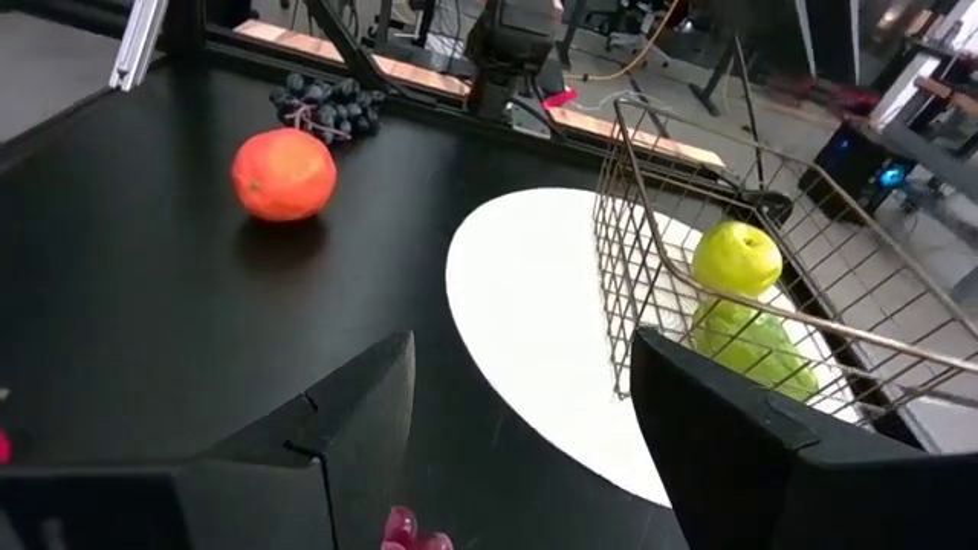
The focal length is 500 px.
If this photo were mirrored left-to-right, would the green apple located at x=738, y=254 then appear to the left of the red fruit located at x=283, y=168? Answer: yes
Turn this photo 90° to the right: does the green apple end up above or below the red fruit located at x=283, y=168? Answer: below
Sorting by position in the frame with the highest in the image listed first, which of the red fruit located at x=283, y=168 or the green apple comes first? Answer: the red fruit
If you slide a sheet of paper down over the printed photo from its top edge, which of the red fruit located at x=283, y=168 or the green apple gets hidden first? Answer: the red fruit
